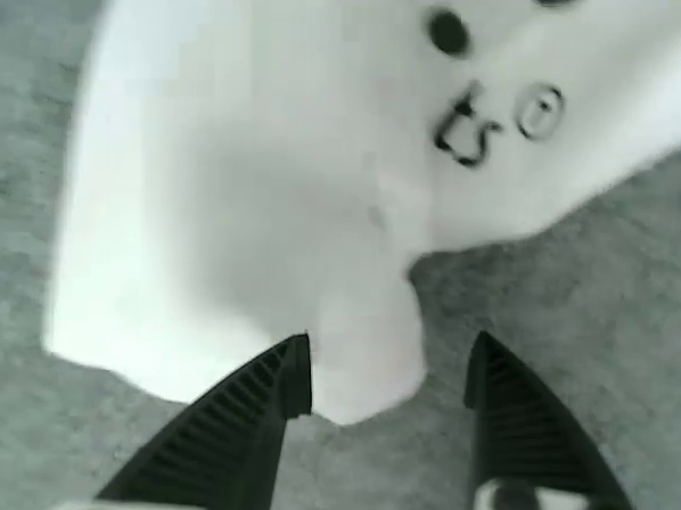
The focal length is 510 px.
The range from the camera to pixel column 147, row 14 is 137 millimetres.
Straight-line distance, pixel column 359, row 238 to pixel column 144, row 43: 79 millimetres.
Pixel column 167, row 84 has a depth from the camera of 141 millimetres.
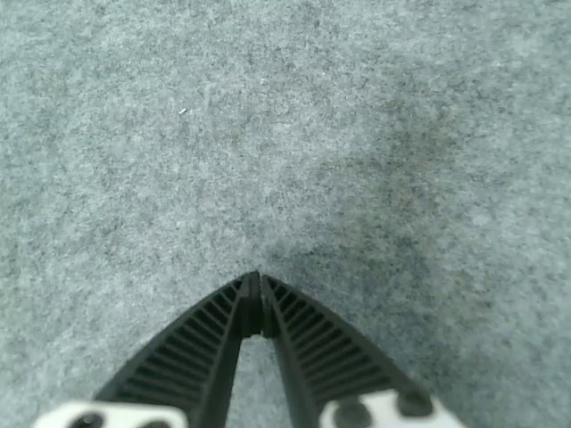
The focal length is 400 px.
The range from the camera to pixel column 28, row 399 is 154 millimetres.
Straight-line distance, pixel column 193, row 127 to pixel column 28, row 399: 127 millimetres.
Pixel column 162, row 258 has a depth from the camera of 164 millimetres.
